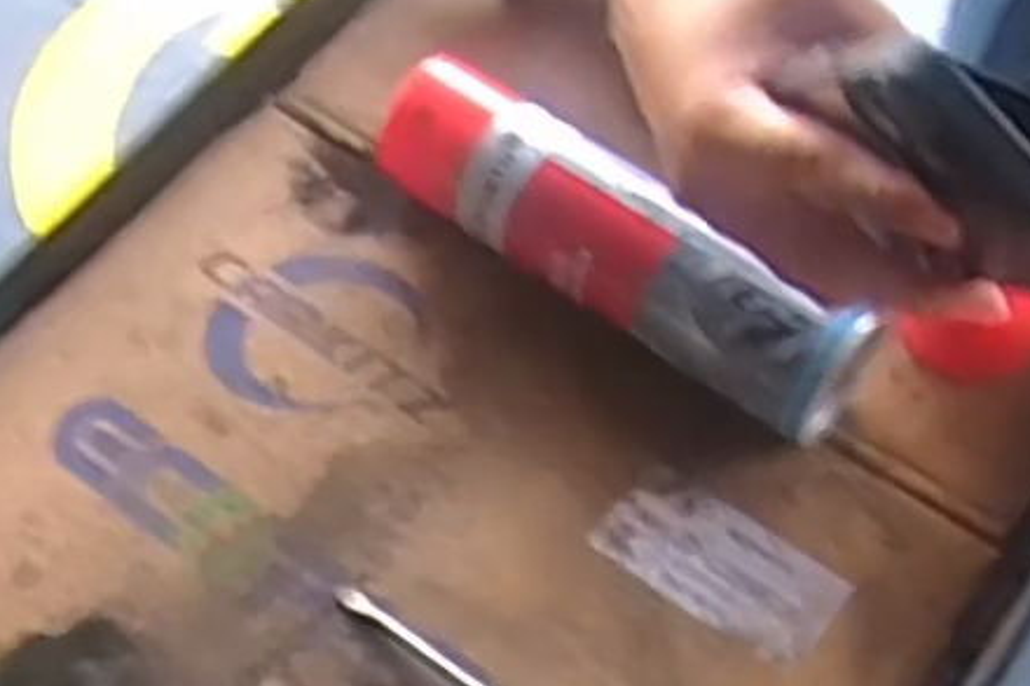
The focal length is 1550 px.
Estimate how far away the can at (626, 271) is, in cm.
68.1
